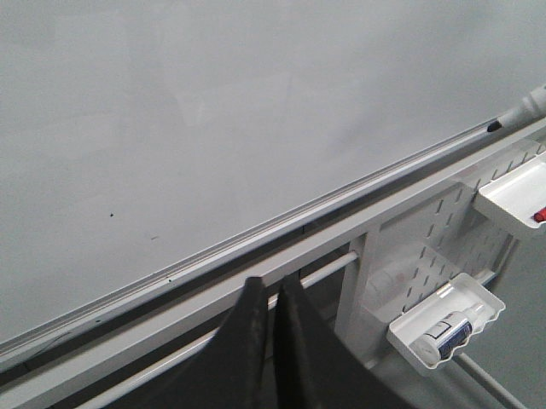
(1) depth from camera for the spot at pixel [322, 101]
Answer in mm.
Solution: 291 millimeters.
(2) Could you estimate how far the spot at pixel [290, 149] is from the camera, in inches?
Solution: 12 inches.
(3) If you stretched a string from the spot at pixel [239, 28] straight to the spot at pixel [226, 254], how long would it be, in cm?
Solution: 16 centimeters.
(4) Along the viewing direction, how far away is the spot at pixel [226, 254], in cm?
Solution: 31 centimeters.
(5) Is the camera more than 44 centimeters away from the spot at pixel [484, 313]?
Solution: Yes.
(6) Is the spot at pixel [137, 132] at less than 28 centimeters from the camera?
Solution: Yes.
